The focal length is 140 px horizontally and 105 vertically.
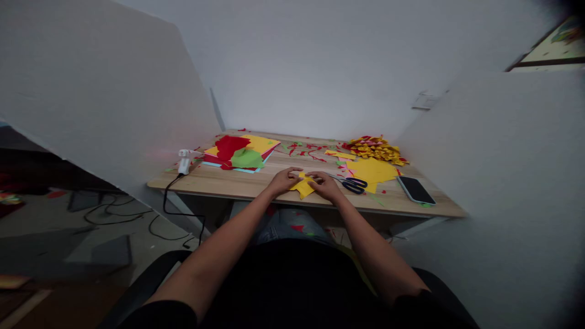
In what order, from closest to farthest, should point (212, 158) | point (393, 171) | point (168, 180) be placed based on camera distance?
point (168, 180) < point (212, 158) < point (393, 171)

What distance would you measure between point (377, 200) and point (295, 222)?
10.95 inches

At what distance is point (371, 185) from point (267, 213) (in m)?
0.391

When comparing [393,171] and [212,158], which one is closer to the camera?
[212,158]

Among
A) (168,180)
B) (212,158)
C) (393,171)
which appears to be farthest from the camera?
(393,171)

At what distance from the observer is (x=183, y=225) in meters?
0.627

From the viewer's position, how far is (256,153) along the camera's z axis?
61.4 centimetres

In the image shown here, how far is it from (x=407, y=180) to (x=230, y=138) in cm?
73.2

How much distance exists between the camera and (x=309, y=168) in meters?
0.571

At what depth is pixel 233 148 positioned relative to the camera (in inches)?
22.10

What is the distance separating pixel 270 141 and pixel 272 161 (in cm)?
21.3

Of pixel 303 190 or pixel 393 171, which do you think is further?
pixel 393 171

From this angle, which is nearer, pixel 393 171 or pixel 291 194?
pixel 291 194

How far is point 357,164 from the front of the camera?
64.1cm

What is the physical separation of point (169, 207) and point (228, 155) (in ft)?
1.051

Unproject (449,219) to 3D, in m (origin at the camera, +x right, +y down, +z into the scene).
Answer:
(0.540, 0.258, 0.490)

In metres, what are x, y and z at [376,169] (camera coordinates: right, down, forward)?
(0.367, 0.040, 0.626)

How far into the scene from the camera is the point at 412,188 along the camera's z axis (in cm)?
52.3

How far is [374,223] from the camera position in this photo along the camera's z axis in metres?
0.732

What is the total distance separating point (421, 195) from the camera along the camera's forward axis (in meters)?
0.491

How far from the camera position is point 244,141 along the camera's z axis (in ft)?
1.916

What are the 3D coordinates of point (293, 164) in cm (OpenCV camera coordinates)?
(0.6, 0.9, 59.1)

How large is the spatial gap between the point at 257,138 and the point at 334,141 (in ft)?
1.504
